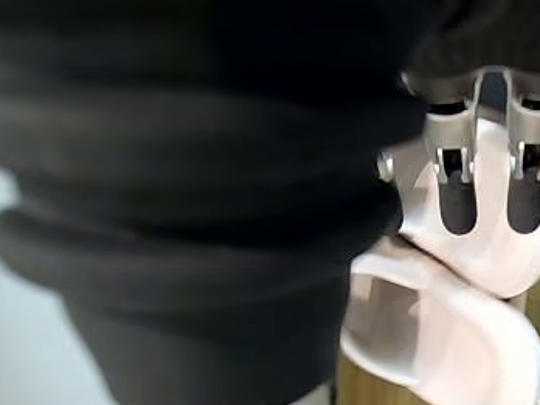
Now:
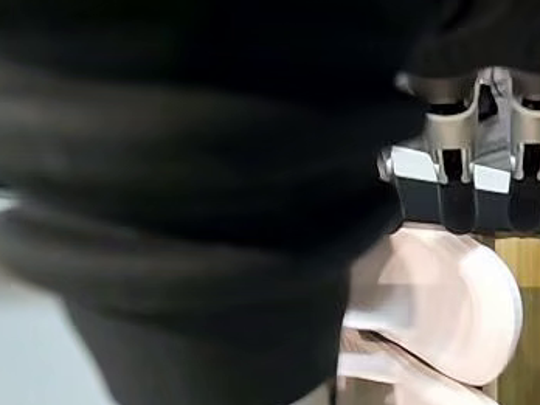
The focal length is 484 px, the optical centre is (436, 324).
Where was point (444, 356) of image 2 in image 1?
[474, 265]
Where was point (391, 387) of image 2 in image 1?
[417, 294]
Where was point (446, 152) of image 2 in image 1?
on the gripper
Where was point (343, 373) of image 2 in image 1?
[370, 274]
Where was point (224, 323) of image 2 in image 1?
on the gripper
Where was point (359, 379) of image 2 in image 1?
[386, 282]
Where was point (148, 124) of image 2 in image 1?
on the gripper
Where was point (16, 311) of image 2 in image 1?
hidden
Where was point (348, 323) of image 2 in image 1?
hidden
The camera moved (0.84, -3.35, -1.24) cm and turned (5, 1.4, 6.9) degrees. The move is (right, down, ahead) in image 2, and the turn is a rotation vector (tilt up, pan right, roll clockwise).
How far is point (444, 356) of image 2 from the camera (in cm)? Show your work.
Same point in image 1: (474, 265)
Lens distortion: small
Corrected for the turn = (474, 265) rotated by (-5, -1.4, -6.9) degrees = (457, 304)
Shift in y = 304 − 356 = -52 px
Pixels from centre = 304 − 324 = -20 px
Depth = (focal length × move down − pixels from centre × move ahead) / shift = (484 × (-3.35) − (-20) × (-1.24)) / (-52) = (-1621.4 − 24.8) / (-52) = -1646.2 / (-52) = 31.7 cm
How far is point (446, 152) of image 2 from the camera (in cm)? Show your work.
Same point in image 1: it moves with the camera, so can't triangulate
Depth ≈ 13.8 cm
